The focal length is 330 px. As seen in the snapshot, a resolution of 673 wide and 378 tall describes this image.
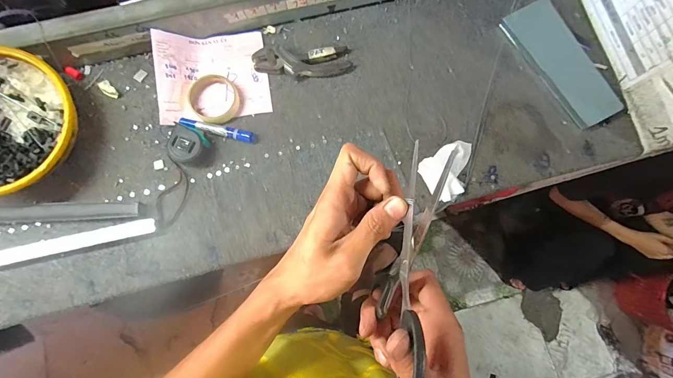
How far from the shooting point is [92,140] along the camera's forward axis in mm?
593

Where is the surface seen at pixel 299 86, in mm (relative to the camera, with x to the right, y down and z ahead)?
(-69, -191, 618)

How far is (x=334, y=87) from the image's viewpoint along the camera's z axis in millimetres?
620

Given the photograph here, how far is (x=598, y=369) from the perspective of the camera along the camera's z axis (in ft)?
4.60

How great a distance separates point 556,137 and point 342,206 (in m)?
0.54

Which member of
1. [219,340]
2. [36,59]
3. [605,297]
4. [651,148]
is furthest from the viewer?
[605,297]

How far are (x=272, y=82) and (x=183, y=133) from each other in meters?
0.18

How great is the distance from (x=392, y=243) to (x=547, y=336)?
0.79 m

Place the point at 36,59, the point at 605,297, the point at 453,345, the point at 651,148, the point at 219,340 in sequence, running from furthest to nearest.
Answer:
the point at 605,297 → the point at 651,148 → the point at 36,59 → the point at 219,340 → the point at 453,345

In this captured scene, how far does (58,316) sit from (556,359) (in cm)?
202.9

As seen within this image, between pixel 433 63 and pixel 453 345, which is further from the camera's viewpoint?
pixel 433 63

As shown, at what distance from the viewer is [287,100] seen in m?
0.61

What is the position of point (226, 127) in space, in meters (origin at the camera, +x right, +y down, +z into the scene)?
(-0.194, -0.109, 0.590)

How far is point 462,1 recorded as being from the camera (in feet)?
2.13

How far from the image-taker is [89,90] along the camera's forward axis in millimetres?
608

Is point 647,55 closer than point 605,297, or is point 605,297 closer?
point 647,55

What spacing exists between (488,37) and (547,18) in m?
0.10

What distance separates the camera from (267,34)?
24.98 inches

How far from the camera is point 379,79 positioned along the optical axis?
0.62 metres

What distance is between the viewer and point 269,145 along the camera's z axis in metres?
0.60

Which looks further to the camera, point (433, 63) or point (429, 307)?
point (433, 63)

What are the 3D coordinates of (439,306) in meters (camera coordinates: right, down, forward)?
(0.082, 0.093, 0.264)

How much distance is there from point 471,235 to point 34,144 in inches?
57.66
